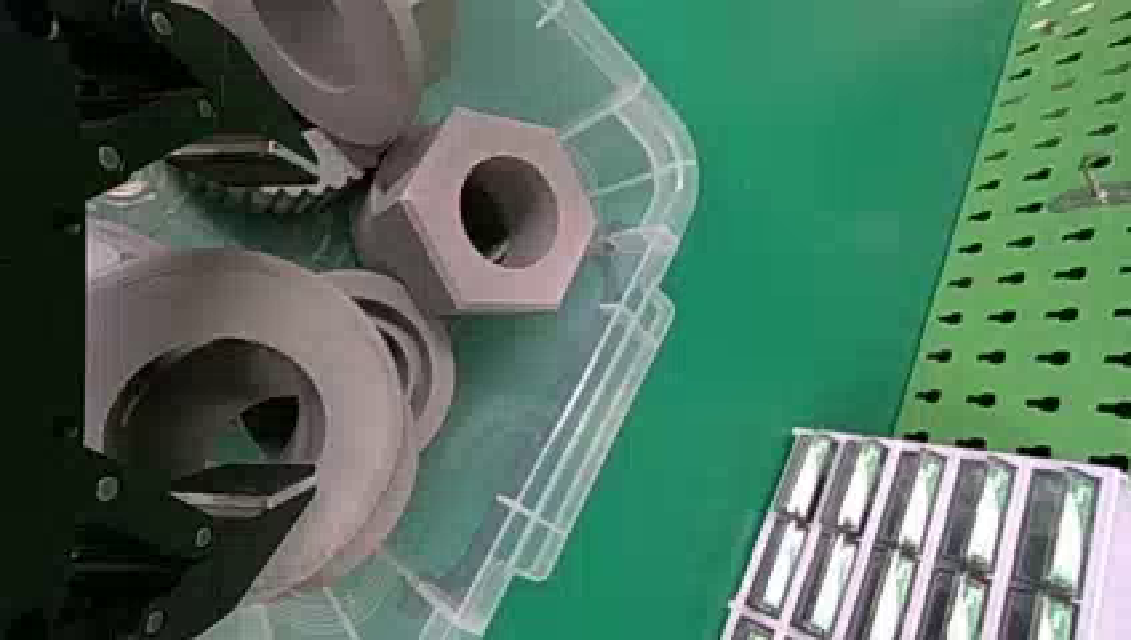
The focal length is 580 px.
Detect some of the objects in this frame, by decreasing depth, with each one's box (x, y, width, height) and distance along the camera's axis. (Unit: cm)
- green pegboard: [896, 0, 235, 459]; 57.3 cm
- gray hex nut: [355, 109, 240, 206]; 31.3 cm
- gray plastic ring: [323, 269, 133, 179]; 27.3 cm
- gray plastic gear: [187, 128, 178, 88]; 26.3 cm
- clear plastic bin: [91, 0, 608, 640]; 24.3 cm
- gray plastic ring: [181, 0, 243, 147]; 23.3 cm

